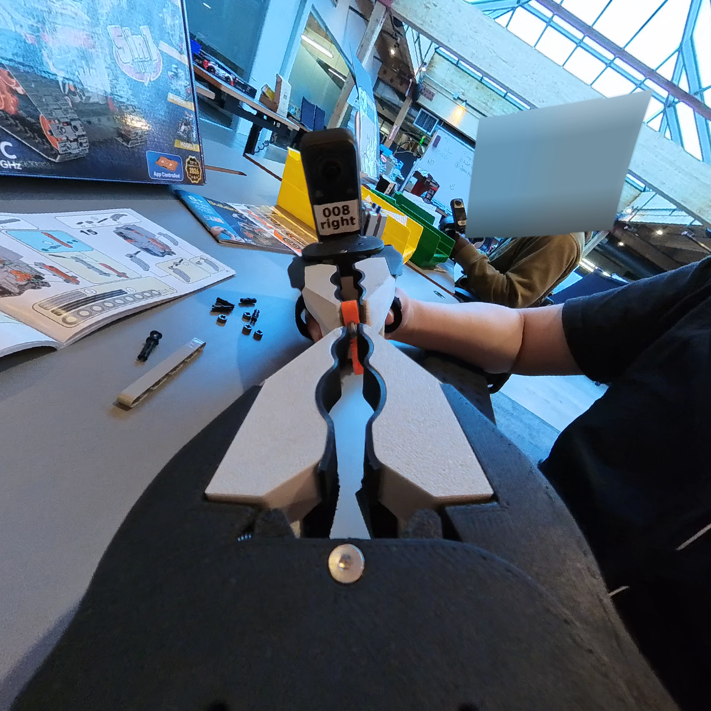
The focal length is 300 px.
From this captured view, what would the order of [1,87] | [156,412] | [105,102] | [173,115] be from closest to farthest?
[156,412]
[1,87]
[105,102]
[173,115]

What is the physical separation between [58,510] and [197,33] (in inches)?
230.64

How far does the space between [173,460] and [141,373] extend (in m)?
0.14

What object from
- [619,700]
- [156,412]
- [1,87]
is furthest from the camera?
[1,87]

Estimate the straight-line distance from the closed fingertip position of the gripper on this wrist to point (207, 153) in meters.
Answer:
0.72

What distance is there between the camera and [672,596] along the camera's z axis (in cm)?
18.2

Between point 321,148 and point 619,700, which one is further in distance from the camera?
point 321,148

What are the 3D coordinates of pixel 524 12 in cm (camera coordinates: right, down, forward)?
(276.8, -561.1, 487.3)

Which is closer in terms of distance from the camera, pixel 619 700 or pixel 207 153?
pixel 619 700

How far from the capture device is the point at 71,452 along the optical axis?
0.14 metres

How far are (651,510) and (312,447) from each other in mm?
270

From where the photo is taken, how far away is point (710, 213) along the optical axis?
14.585 ft

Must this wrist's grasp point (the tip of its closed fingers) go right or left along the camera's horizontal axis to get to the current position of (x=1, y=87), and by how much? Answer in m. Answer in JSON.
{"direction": "left", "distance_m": 0.249}

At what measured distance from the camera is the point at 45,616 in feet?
0.33

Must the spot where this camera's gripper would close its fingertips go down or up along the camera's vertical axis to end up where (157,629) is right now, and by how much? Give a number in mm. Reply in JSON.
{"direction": "down", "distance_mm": 54}

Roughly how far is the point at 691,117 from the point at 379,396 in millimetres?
7729

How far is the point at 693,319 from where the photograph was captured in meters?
0.27

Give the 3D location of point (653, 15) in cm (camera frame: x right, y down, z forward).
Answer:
(425.3, -484.9, 425.3)

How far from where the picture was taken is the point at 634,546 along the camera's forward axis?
0.21 meters

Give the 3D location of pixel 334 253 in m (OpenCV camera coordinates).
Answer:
(-0.017, -0.083, 0.244)

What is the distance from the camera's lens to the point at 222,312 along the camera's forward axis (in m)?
0.27

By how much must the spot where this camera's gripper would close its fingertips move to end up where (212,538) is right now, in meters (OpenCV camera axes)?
(-0.027, 0.049, -0.096)

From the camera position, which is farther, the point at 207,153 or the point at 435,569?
the point at 207,153

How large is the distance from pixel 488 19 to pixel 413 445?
7324 mm

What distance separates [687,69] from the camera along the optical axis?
435.9 cm

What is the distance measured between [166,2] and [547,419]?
3050mm

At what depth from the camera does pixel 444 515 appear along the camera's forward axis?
2.42 inches
